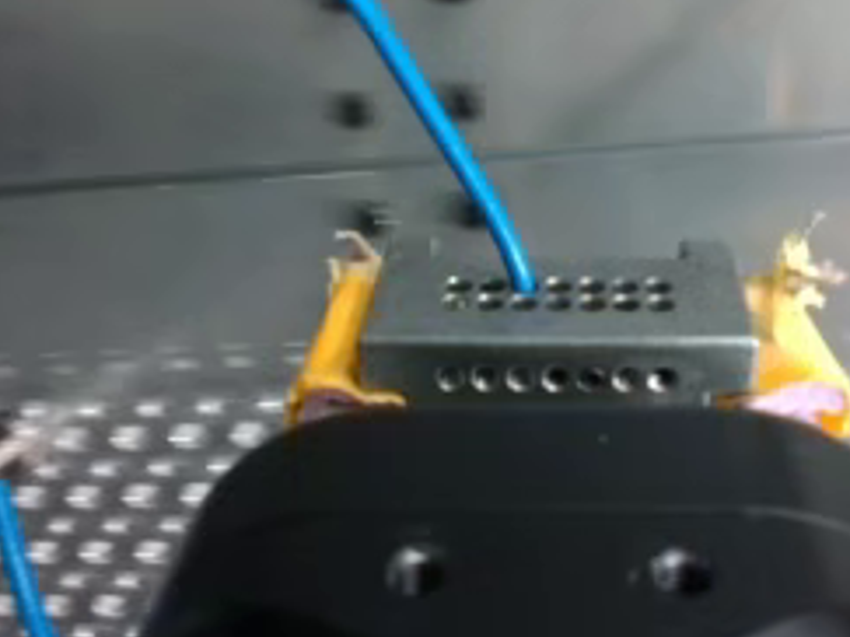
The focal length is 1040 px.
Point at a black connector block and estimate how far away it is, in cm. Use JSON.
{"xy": [515, 351], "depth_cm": 11.2}
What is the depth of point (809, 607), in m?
0.068
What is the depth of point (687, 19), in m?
0.262
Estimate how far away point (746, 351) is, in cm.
11.2
